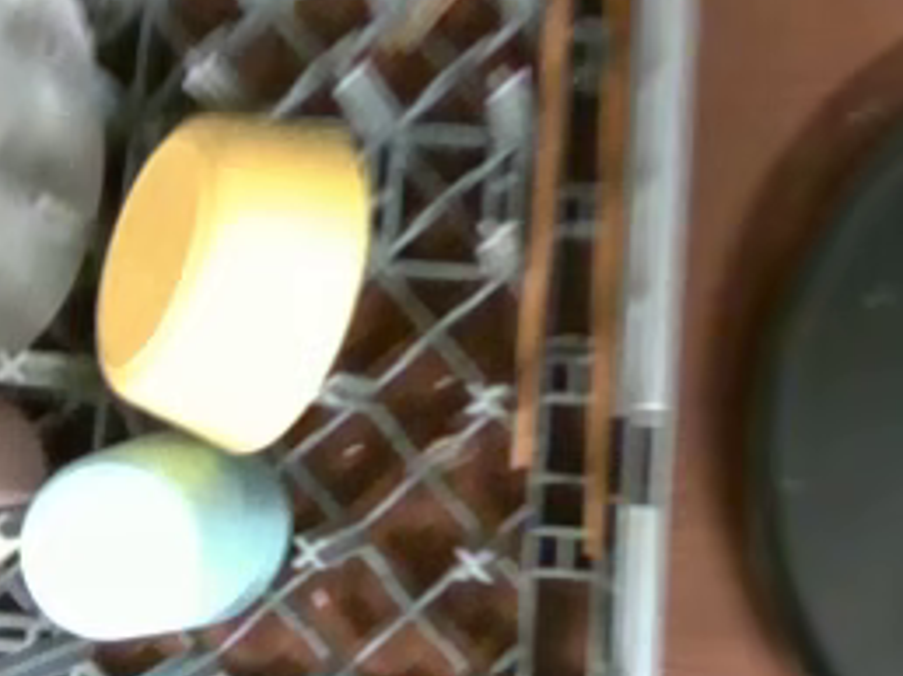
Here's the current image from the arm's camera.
Physically, the light-blue cup @ (155, 534) is about 3.6 inches in length.
Edge to edge, the light-blue cup @ (155, 534) spans 2.3 inches.
